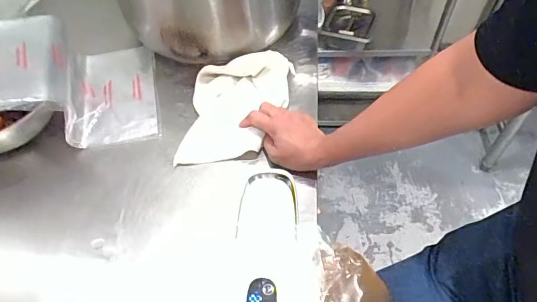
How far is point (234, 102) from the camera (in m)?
0.614
